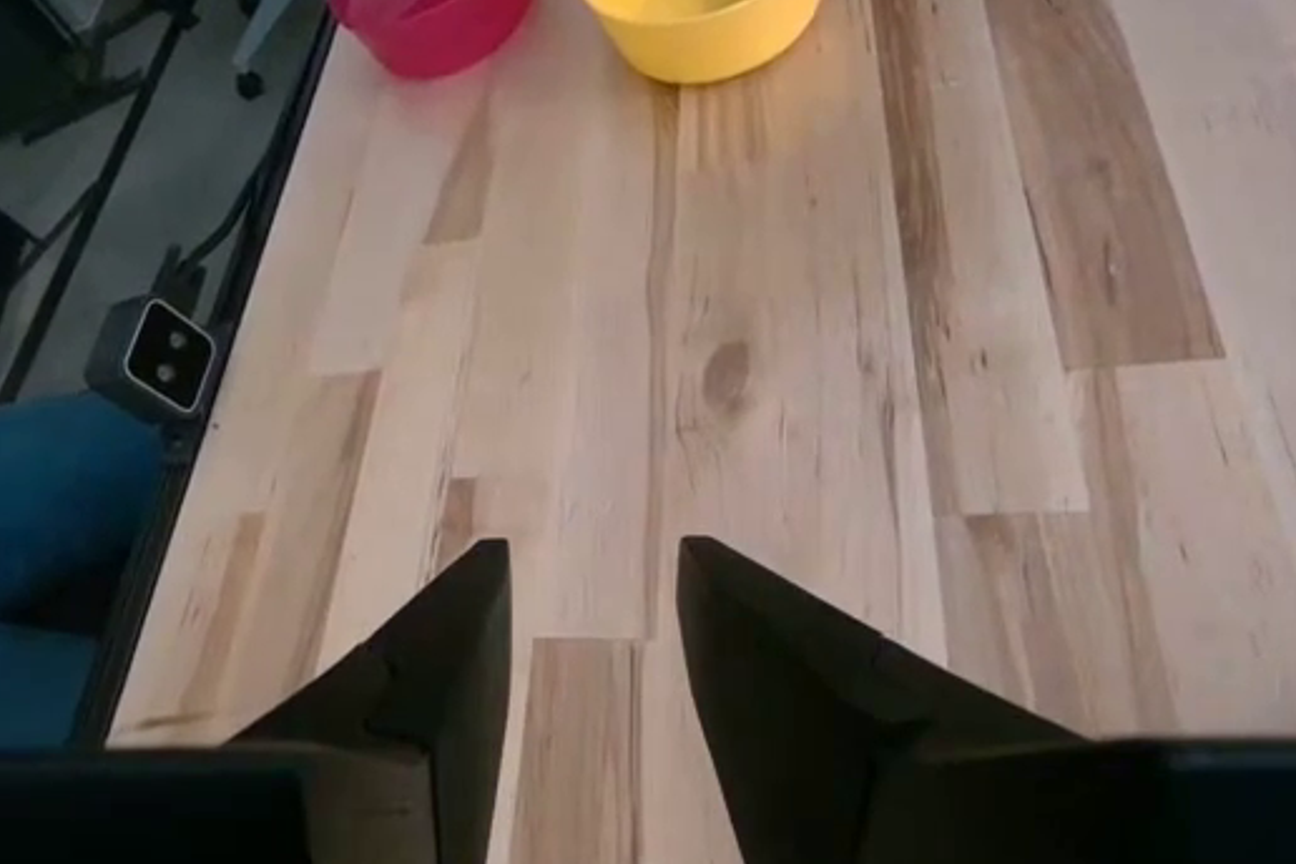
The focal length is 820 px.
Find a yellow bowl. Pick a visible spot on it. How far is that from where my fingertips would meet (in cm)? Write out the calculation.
Where the fingertips would meet: pixel (608, 572), depth ≈ 10.9 cm
Yellow bowl: pixel (699, 26), depth ≈ 36.3 cm
Ahead = object depth − fingertip depth = 36.3 − 10.9 = 25.4 cm
Right of the fingertips ≈ 6.6 cm
Down from the fingertips ≈ -20.1 cm
Distance = √(ahead² + right² + down²) = √(25.4² + 6.6² + (-20.1)²) = 33.1 cm
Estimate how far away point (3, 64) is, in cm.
267.6
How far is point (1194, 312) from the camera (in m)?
0.264
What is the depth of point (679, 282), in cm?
34.2
